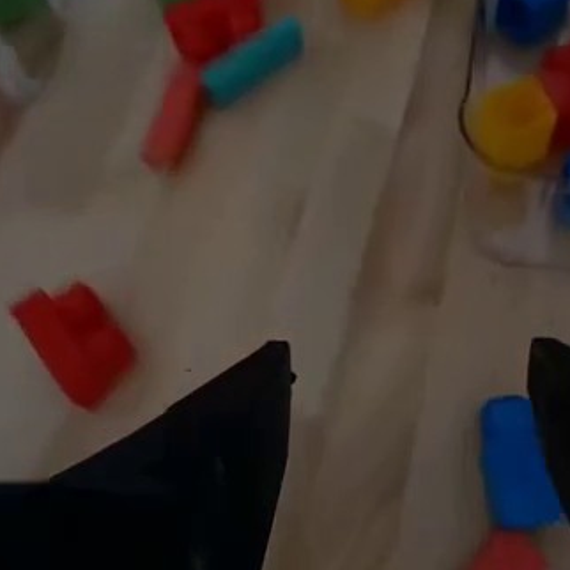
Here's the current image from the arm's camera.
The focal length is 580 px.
Given the red stub and the blue block, return the one closer to the camera.
[A] the red stub
[B] the blue block
=> [B] the blue block
I'd like to know the width of the red stub.
[A] 0.4 in
[B] 3.2 in
[C] 0.8 in
[D] 1.6 in
=> [D] 1.6 in
If you stretched a string from the red stub seen at (75,340) straight to the blue block seen at (514,461), how long would it be?
[A] 43.4 in
[B] 9.0 in
[C] 19.8 in
[D] 4.1 in
=> [B] 9.0 in
how long is the red stub
[A] 1.6 in
[B] 4.0 in
[C] 2.5 in
[D] 1.0 in
=> [C] 2.5 in
